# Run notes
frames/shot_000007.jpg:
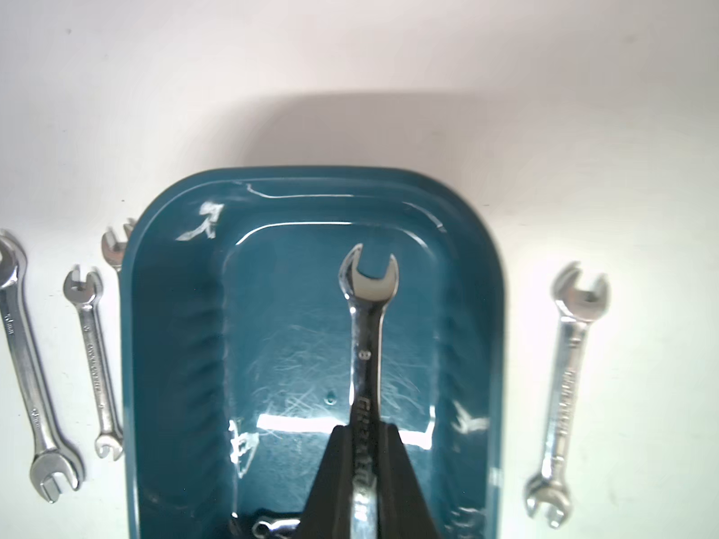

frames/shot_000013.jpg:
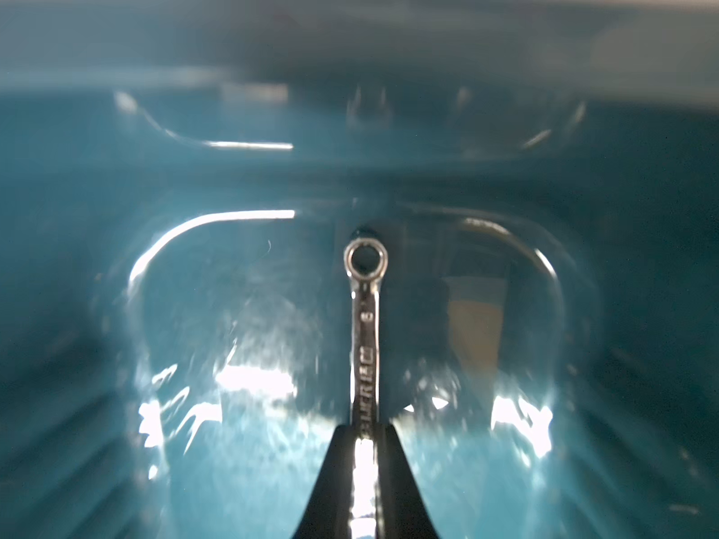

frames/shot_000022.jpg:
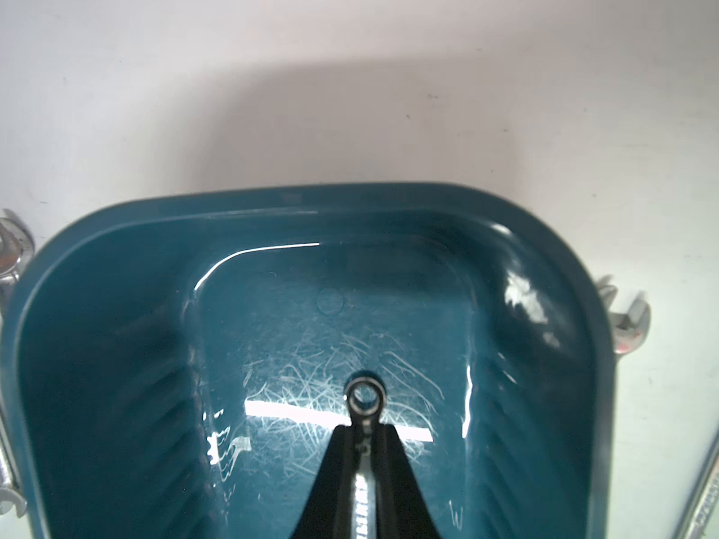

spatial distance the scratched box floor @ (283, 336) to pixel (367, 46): 125 millimetres
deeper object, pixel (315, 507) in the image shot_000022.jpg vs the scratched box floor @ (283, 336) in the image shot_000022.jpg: The scratched box floor @ (283, 336) in the image shot_000022.jpg
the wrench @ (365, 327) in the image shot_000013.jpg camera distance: 89 millimetres
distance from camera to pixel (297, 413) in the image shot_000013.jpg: 97 millimetres
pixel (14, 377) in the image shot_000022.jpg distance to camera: 82 millimetres
